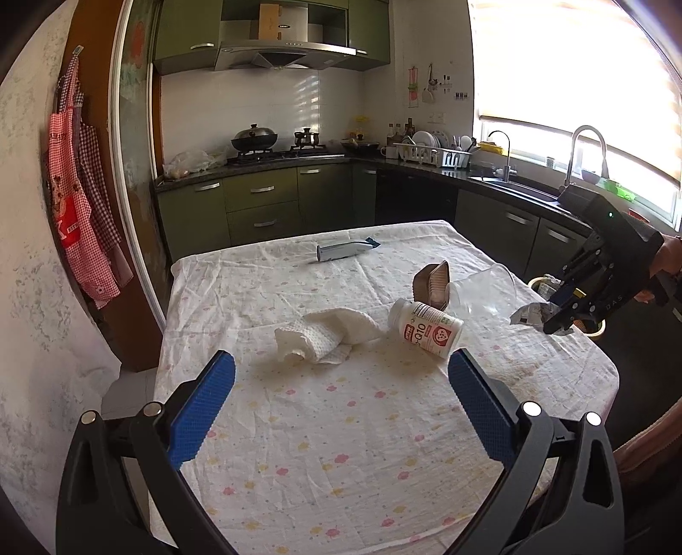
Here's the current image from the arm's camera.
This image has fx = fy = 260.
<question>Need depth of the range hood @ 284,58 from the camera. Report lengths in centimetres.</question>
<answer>128.2</answer>
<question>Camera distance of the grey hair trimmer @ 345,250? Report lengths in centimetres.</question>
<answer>47.9</answer>
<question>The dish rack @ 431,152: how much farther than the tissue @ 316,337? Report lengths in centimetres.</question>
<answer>107.1</answer>
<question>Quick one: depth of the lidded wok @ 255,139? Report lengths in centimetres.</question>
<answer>141.8</answer>
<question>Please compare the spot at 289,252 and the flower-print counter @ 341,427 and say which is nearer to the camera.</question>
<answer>flower-print counter @ 341,427</answer>
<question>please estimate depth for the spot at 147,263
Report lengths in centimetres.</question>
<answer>90.7</answer>
